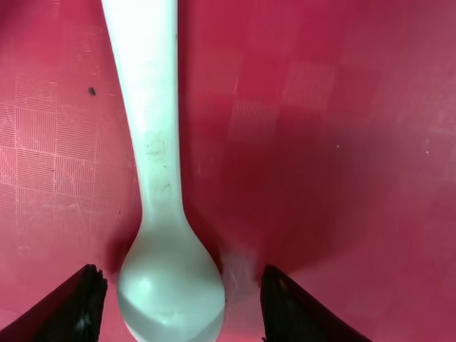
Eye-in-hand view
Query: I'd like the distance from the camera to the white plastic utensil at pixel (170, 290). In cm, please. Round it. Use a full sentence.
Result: From where the picture was taken, the white plastic utensil at pixel (170, 290) is about 9 cm away.
